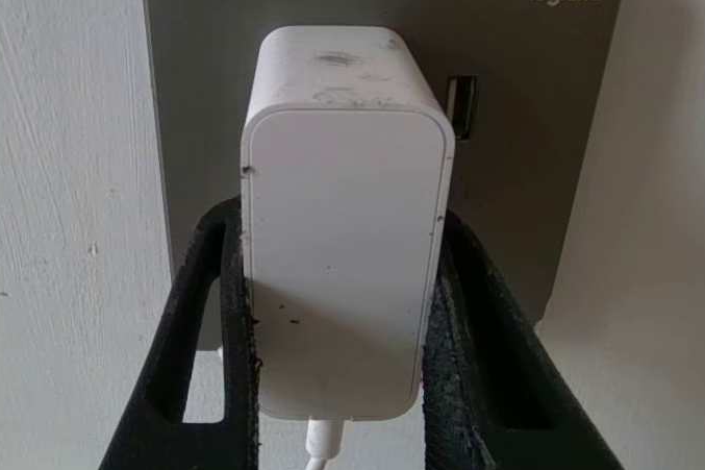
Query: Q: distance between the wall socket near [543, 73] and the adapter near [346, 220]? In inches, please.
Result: Best guess: 2 in.
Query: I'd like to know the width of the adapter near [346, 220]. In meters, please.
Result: Maybe 0.03 m.
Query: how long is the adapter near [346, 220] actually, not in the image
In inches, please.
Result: Looks like 3 in.
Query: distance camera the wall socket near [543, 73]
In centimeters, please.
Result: I'd say 13 cm.
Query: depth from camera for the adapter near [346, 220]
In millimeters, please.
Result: Depth: 100 mm.
